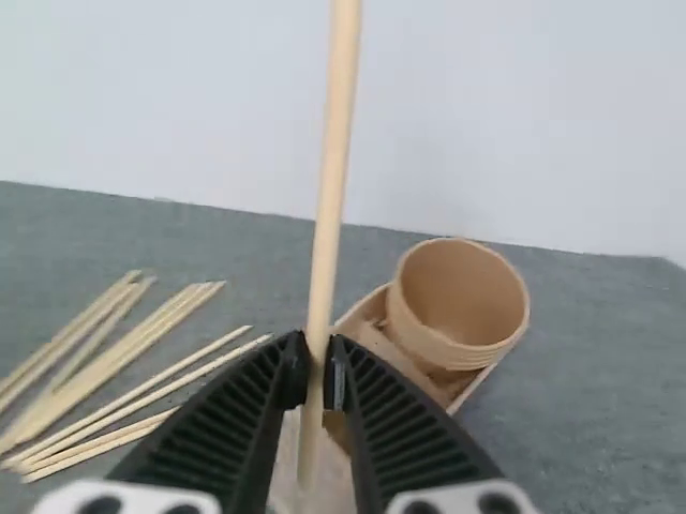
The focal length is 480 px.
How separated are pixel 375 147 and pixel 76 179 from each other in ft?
1.045

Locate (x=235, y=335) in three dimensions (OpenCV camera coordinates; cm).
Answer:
(-10.4, 6.8, 42.2)

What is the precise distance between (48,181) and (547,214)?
0.534m

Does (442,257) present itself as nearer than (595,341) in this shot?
Yes

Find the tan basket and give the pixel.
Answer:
(369, 316)

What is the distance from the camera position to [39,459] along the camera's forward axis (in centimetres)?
33.3

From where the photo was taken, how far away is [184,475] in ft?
0.261

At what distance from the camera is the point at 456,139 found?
0.459 meters

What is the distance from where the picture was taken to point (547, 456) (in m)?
0.391

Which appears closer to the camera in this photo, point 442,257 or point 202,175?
point 442,257

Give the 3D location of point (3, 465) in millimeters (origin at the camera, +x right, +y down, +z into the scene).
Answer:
(-240, 142, 327)

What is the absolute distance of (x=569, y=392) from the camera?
0.434m

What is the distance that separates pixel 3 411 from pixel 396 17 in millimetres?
419

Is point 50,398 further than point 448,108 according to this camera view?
No

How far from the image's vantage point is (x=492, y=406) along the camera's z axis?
41.4 cm

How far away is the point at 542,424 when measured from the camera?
0.410 metres

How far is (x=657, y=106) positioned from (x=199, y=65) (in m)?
0.401

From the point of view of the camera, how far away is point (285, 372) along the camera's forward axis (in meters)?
0.113
